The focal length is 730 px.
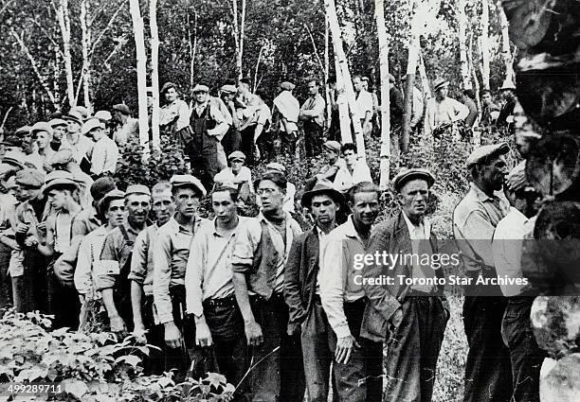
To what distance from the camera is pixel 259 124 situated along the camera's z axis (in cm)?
1238

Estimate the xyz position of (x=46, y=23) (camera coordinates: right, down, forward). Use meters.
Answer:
(-6.59, -4.83, 19.83)

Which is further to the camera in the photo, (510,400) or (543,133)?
(510,400)

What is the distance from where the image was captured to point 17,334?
13.5 ft

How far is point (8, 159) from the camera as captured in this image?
778cm

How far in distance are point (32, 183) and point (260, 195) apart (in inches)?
133

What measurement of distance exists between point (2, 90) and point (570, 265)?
63.4 feet

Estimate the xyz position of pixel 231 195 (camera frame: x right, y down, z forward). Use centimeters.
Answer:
(-39, -4, 487)

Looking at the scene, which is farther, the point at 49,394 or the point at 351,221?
the point at 351,221

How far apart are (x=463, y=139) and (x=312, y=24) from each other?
861cm

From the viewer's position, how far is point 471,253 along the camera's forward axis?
4156mm

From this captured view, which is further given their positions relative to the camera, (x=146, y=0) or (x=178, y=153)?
(x=146, y=0)

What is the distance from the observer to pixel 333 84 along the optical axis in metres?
13.1

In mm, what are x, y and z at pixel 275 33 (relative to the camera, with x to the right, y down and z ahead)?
(-395, -4511, 19656)

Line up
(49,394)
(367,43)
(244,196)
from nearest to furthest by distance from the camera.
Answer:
(49,394)
(244,196)
(367,43)

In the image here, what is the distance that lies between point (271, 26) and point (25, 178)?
13.4 m

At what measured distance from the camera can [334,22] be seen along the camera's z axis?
9594 mm

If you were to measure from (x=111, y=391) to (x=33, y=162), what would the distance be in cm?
483

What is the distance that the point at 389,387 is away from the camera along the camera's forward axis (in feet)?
13.6

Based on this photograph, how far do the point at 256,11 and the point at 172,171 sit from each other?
10.2 metres

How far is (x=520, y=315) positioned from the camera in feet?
12.3

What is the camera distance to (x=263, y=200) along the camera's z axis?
4816mm

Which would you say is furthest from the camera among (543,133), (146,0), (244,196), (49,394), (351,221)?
(146,0)
